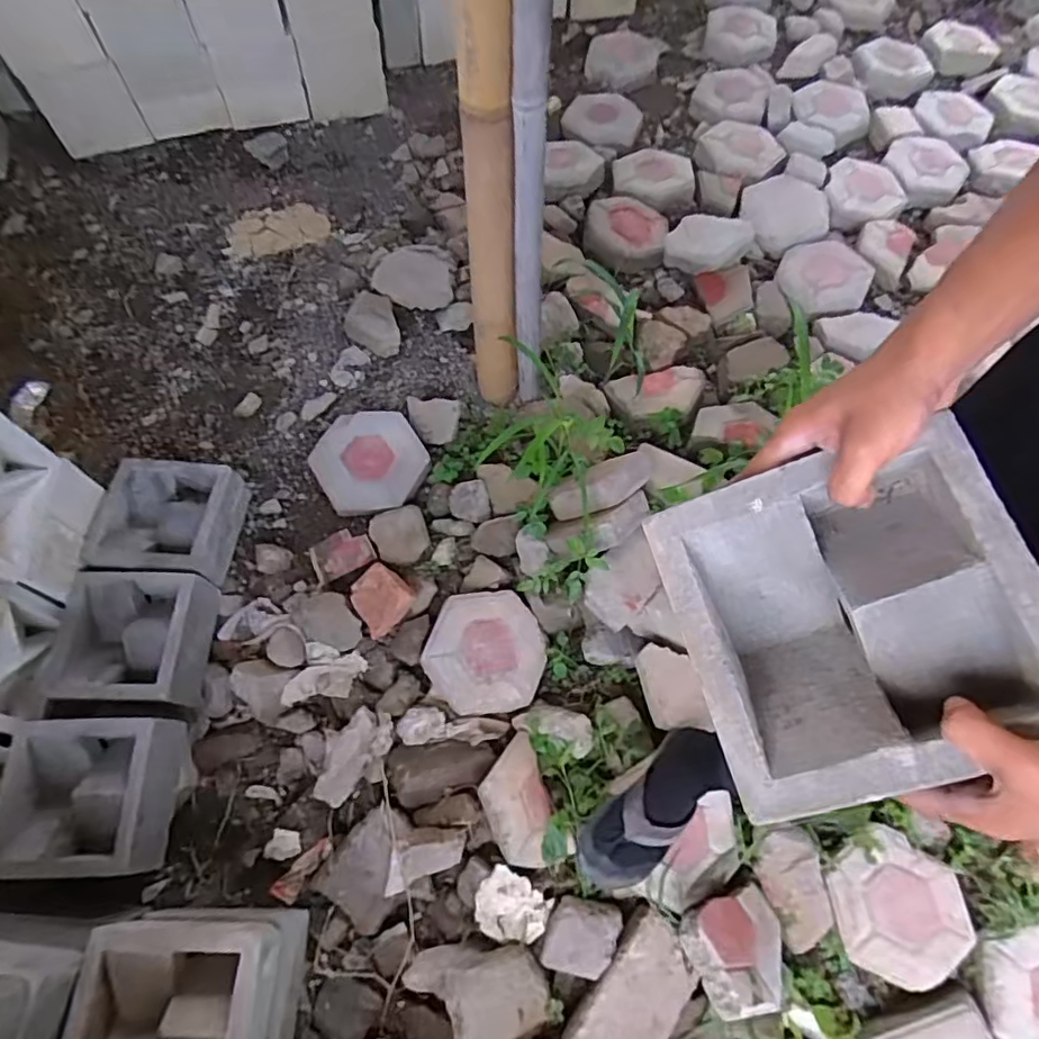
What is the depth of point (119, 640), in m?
1.00
